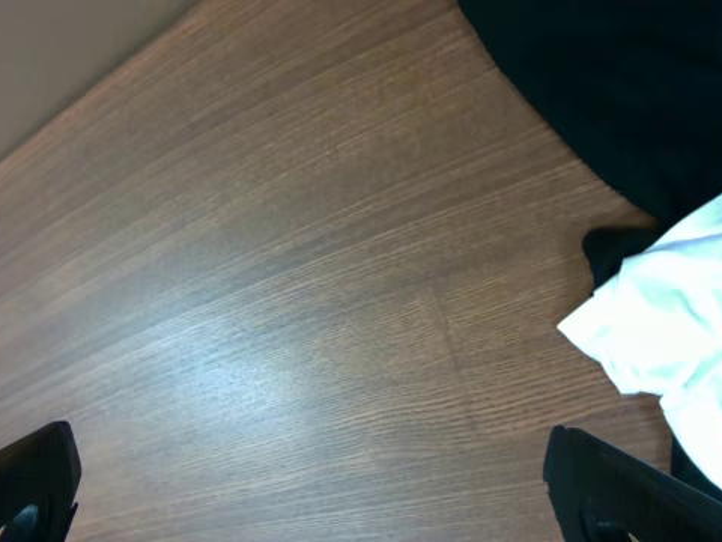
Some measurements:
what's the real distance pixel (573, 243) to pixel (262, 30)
about 27.1 cm
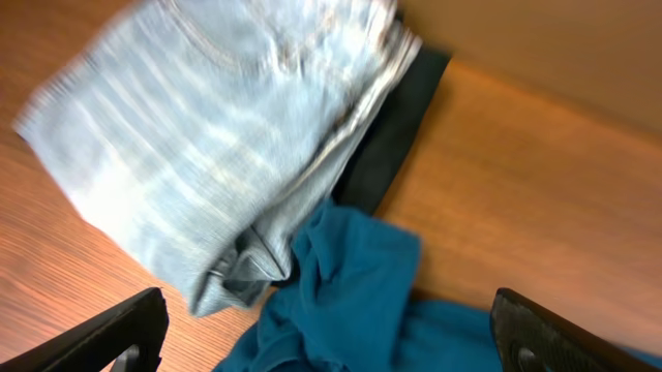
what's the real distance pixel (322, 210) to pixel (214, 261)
about 8.4 cm
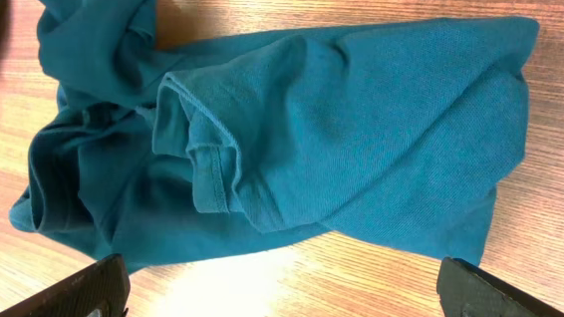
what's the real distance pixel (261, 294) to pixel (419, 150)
about 19.6 cm
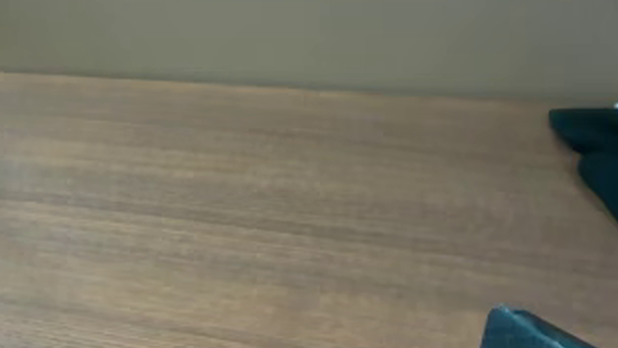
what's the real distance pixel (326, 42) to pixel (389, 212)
about 21.3 cm
